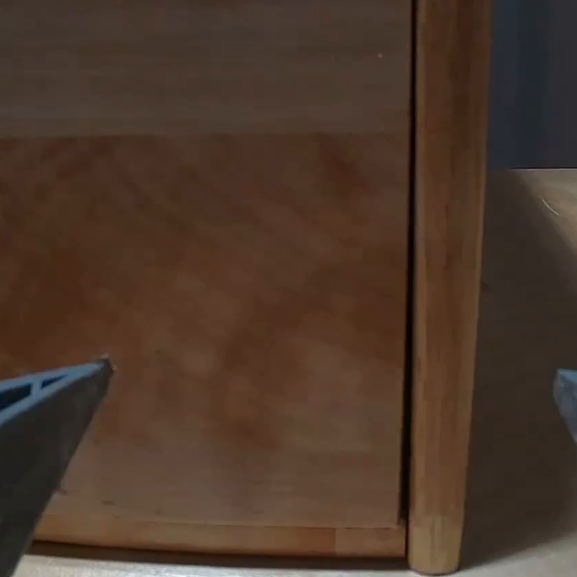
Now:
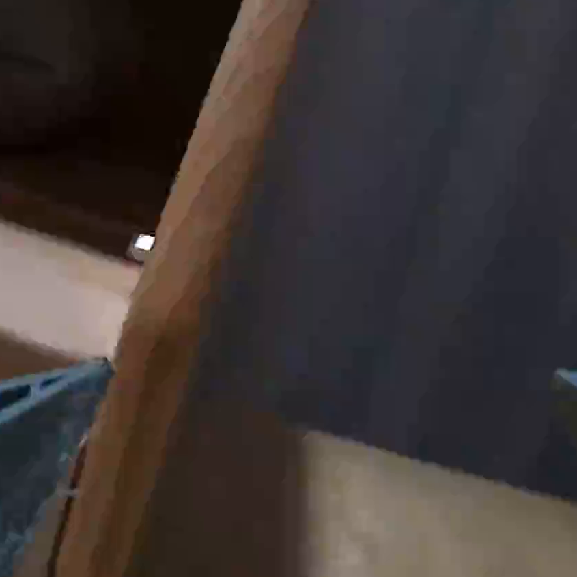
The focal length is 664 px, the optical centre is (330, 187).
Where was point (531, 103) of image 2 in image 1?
out of view
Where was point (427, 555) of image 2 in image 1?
out of view
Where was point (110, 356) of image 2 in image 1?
out of view
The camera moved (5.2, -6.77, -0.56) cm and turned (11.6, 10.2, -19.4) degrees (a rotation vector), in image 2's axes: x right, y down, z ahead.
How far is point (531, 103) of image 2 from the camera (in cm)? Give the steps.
In image 1: out of view, so can't triangulate
Depth by eye ≈ 99.8 cm
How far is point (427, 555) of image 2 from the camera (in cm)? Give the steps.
In image 1: out of view, so can't triangulate
Depth by eye ≈ 39.3 cm
